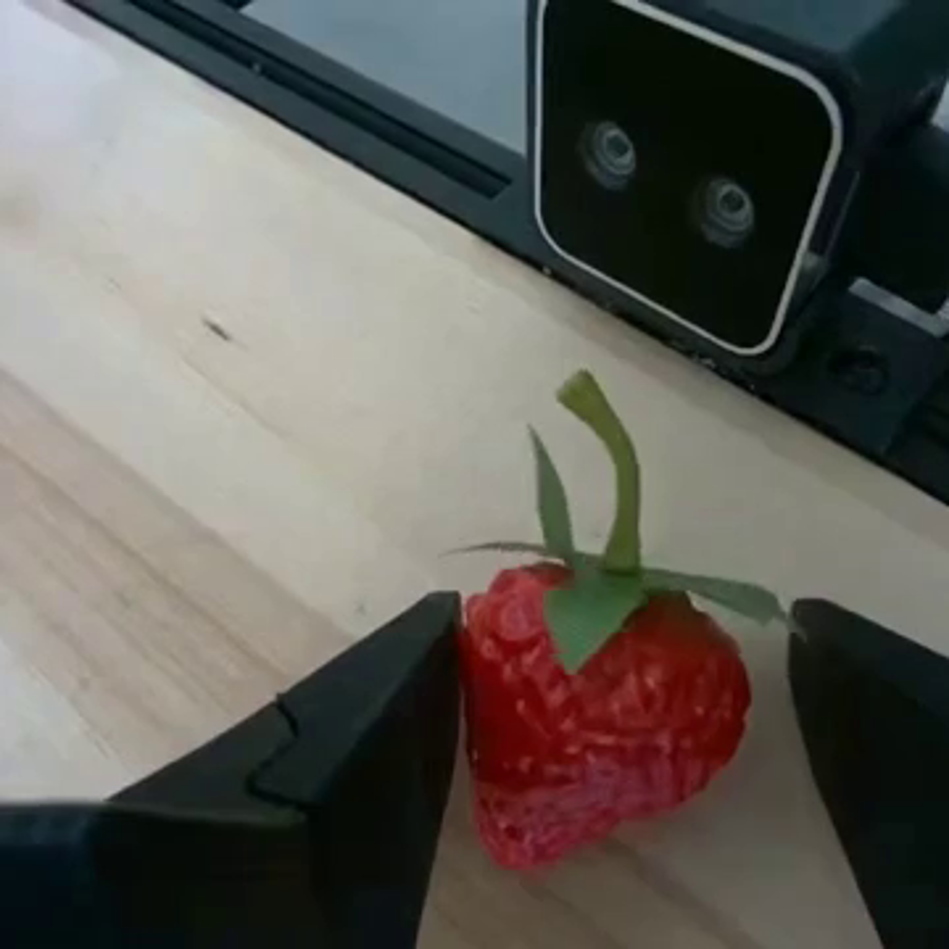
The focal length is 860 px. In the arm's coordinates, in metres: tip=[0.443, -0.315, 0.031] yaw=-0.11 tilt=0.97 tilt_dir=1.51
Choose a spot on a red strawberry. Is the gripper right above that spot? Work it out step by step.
Red strawberry: pixel (597, 699)
Spot straight below the gripper: (629, 630)
Error right in the image: about -0.004 m
Error up in the image: about -0.017 m
Image right, in the arm's axes = (cos(yaw), sin(yaw)) = (cos(-0.11), sin(-0.11)) = (0.994, -0.110)
Image up, in the arm's axes = (-sin(yaw), cos(yaw)) = (0.110, 0.994)
Move = error right * image right + error up * image up = -0.004 * (0.994, -0.110) + (-0.017) * (0.110, 0.994) = (-0.006, -0.016) m
New position = tip + move = (0.443, -0.315) + (-0.006, -0.016) = (0.437, -0.331) m
Distance to move = sqrt((-0.006)^2 + (-0.016)^2) = 0.017 m
Lined up (within 0.02 m)? 0.017 < 0.02, so yes
